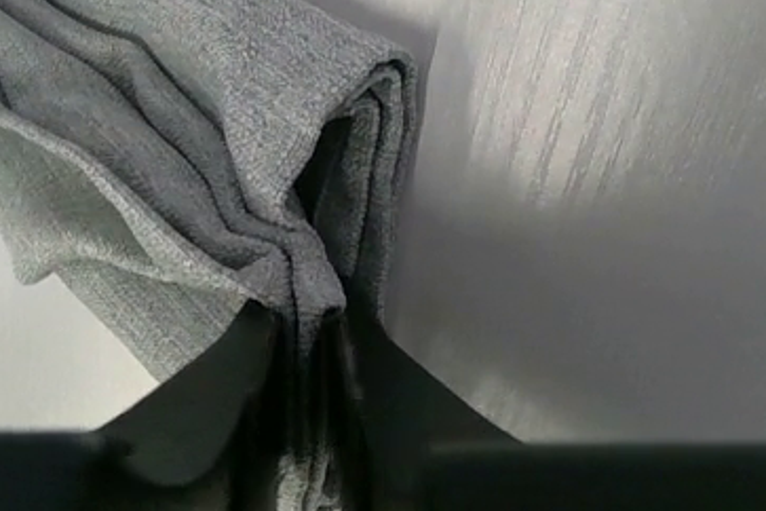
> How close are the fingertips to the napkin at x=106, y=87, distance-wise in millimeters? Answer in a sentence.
Measured from the fingertips, the napkin at x=106, y=87 is 62 mm away.
